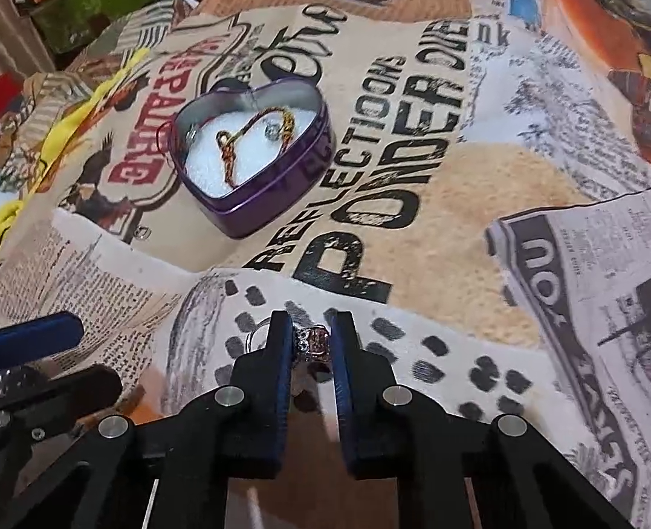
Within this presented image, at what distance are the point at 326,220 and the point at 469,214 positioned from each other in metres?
0.066

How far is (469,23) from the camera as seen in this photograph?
284 mm

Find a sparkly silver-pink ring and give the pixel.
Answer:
[313, 339]

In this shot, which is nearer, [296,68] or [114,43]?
[296,68]

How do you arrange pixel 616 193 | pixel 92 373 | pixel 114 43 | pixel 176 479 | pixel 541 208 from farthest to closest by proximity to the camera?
pixel 114 43
pixel 616 193
pixel 541 208
pixel 92 373
pixel 176 479

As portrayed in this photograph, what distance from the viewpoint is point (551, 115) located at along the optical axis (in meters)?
0.196

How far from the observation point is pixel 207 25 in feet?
1.265

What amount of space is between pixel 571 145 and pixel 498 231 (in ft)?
0.364

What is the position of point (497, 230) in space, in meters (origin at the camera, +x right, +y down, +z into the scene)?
(0.076, -0.014, 0.152)

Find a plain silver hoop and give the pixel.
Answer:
(255, 337)

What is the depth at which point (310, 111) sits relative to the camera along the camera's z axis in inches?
8.14

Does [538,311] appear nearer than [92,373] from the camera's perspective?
No

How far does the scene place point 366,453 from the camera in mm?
70

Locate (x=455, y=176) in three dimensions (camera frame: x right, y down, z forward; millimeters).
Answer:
(63, -41, 169)

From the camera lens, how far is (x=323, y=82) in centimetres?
24.4

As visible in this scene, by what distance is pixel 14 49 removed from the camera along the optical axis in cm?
101.2

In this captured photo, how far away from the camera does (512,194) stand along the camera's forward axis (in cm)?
15.9

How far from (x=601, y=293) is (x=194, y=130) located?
256mm

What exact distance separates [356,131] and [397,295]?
13.5 cm

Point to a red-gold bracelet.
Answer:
(226, 153)
